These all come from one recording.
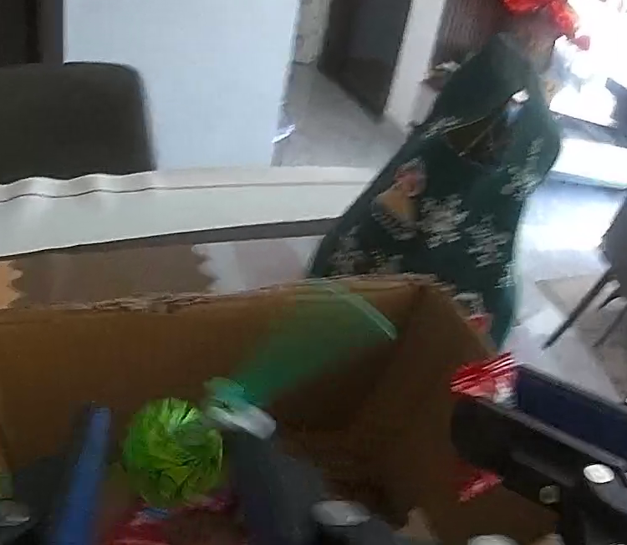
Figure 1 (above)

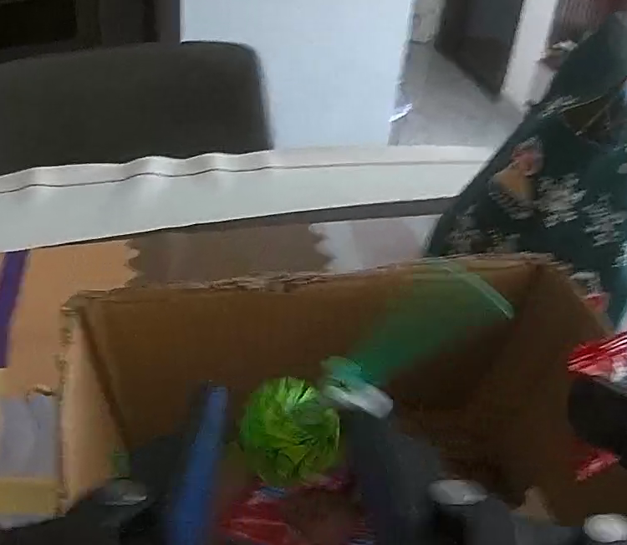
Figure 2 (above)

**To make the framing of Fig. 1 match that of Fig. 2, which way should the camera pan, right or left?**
Left

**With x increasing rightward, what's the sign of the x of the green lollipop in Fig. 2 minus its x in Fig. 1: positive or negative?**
Positive

